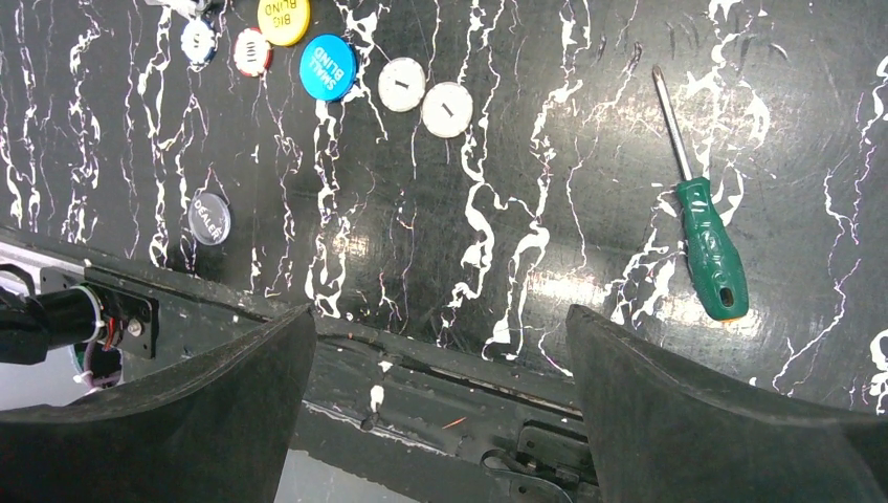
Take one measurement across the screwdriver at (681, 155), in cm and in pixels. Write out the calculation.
Actual size ≈ 16.1 cm
Endpoints: (655, 65), (731, 319)
Apparent size = sqrt((731 - 655)^2 + (319 - 65)^2) = 265 px
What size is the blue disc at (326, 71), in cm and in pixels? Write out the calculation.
Actual size ≈ 4.9 cm
Endpoints: (321, 100), (334, 36)
Apparent size = sqrt((334 - 321)^2 + (100 - 36)^2) = 65 px
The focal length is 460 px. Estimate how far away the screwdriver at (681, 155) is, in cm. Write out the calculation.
Distance = focal length * actual size / apparent size = 460 * 16.1 / 265 = 27.9 cm
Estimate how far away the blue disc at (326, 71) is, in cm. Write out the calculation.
Distance = focal length * actual size / apparent size = 460 * 4.9 / 65 = 34.7 cm
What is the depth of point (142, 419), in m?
0.064
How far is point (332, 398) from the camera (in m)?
0.420
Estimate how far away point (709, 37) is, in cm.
26.9
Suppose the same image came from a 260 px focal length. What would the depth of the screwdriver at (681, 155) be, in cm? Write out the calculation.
Distance = focal length * actual size / apparent size = 260 * 16.1 / 265 = 15.8 cm
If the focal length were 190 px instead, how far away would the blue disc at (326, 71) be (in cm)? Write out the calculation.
Distance = focal length * actual size / apparent size = 190 * 4.9 / 65 = 14.3 cm
